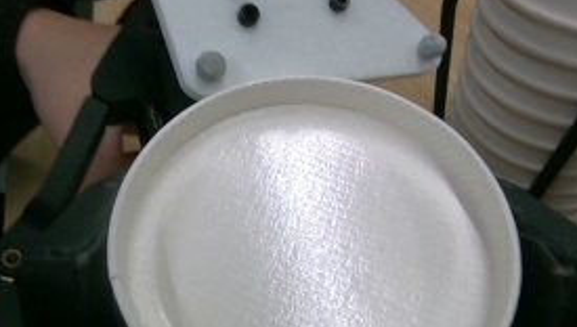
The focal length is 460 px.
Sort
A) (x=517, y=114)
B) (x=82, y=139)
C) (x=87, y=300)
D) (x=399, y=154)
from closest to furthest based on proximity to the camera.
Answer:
(x=87, y=300), (x=399, y=154), (x=82, y=139), (x=517, y=114)

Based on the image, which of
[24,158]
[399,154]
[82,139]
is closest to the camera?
[399,154]

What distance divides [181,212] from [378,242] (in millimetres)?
35

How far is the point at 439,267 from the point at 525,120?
140mm

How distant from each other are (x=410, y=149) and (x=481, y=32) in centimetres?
13.1

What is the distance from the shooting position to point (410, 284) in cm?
7.6

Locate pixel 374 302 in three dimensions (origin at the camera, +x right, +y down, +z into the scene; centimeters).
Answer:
(1.4, 2.3, 7.4)

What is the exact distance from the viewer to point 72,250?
2.69 inches

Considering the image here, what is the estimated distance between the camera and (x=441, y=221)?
0.272 ft

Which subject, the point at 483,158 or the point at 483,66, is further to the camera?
the point at 483,158

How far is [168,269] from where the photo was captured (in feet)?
0.246

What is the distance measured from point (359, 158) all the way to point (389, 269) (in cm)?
2.2

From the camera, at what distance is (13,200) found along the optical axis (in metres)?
0.309

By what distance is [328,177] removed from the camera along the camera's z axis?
8.5 cm

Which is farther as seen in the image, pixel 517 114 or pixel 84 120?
pixel 517 114

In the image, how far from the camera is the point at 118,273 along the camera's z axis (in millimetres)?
70

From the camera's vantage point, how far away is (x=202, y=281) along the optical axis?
7.4 cm

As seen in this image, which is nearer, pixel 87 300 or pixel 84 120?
pixel 87 300

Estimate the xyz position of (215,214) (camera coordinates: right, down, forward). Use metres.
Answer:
(-0.013, 0.009, 0.081)

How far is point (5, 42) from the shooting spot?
0.206 m

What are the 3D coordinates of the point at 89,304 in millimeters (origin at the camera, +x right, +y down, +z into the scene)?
(-32, 23, 70)
